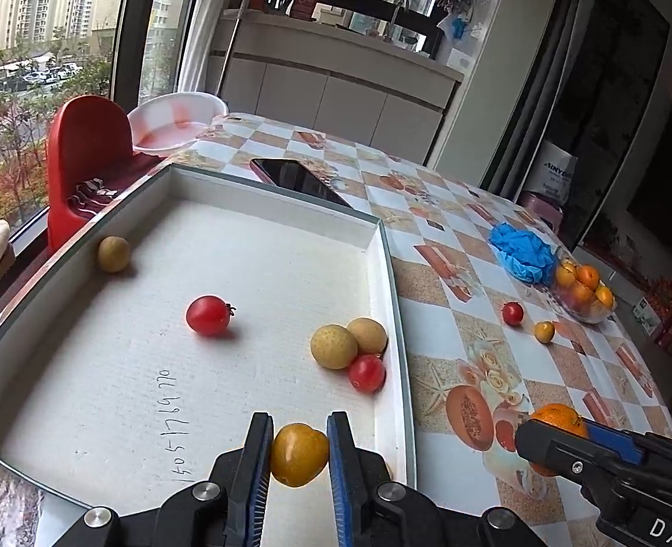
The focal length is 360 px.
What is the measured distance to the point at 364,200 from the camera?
0.466 metres

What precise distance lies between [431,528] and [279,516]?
0.094 m

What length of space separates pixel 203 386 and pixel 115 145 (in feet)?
3.159

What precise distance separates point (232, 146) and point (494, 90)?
4.771ft

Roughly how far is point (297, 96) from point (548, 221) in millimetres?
1452

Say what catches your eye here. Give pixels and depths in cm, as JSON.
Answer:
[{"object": "tray", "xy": [238, 258], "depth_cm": 26.9}, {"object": "red chair", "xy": [83, 148], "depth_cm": 70.6}]

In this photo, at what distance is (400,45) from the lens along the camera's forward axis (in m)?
1.879

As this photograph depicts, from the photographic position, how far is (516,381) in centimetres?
26.6

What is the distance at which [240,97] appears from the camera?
4.992 ft

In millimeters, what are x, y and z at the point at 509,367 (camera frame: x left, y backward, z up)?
(-153, -278, -76)

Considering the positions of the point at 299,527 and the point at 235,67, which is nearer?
the point at 299,527

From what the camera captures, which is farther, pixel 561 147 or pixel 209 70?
pixel 561 147

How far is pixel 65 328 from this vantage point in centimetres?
16.3

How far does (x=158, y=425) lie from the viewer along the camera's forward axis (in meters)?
0.141

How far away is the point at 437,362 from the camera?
0.252 metres

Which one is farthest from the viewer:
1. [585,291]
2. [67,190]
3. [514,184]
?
[514,184]

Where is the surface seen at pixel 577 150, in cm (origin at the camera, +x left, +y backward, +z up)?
(-152.9, -180.3, 83.7)

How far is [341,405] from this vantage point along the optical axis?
19.0 cm
